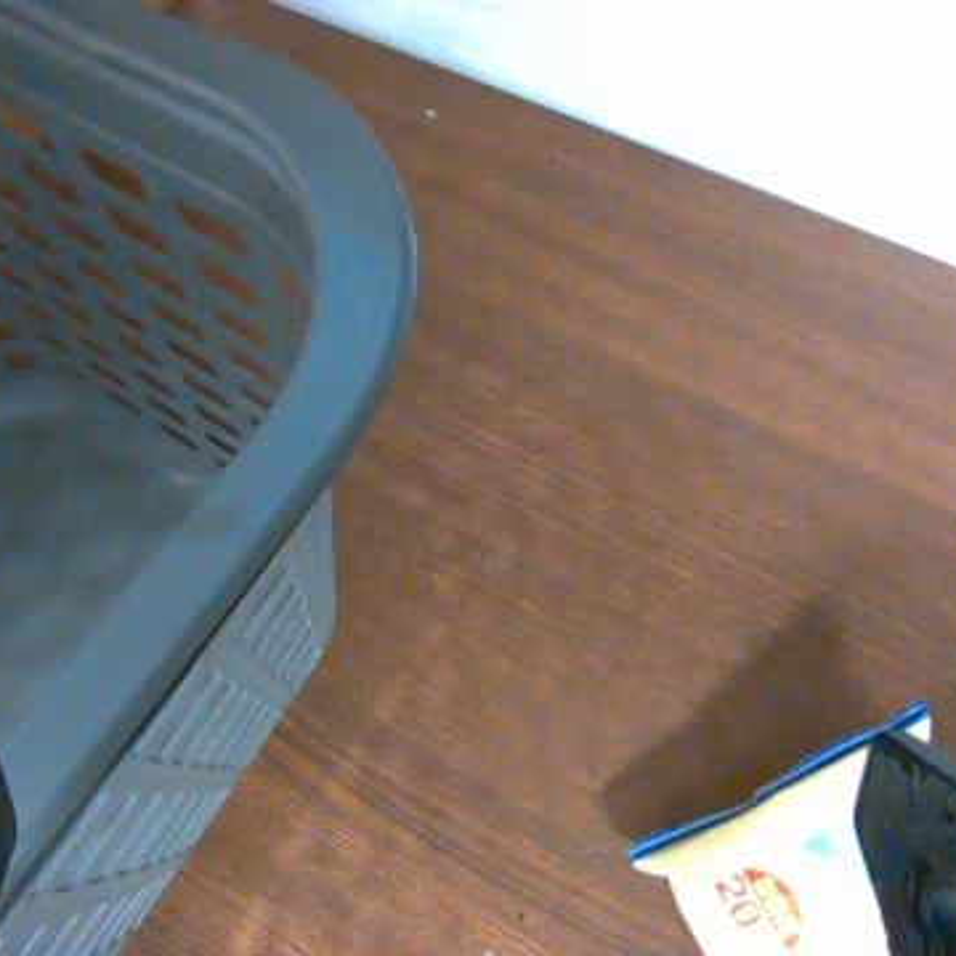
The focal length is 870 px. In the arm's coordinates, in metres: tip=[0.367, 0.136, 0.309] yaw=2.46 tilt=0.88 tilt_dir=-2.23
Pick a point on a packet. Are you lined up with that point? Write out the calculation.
Packet: at (760, 864)
Going straight down, the gripper lands at: (461, 845)
Gap right in the image ≈ 0.125 m
Gap up in the image ≈ -0.008 m
Image right, in the arm's axes = (cos(yaw), sin(yaw)) = (cos(2.46), sin(2.46)) = (-0.777, 0.630)
Image up, in the arm's axes = (-sin(yaw), cos(yaw)) = (-0.630, -0.777)
Move = gap right × image right + gap up × image up = 0.125 × (-0.777, 0.630) + (-0.008) × (-0.630, -0.777) = (-0.092, 0.085) m
Target = tip + move = (0.367, 0.136) + (-0.092, 0.085) = (0.275, 0.221) m
Distance to move = √((-0.092)² + 0.085²) = 0.125 m
Lined up (within 0.02 m)? 0.125 ≥ 0.02, so no
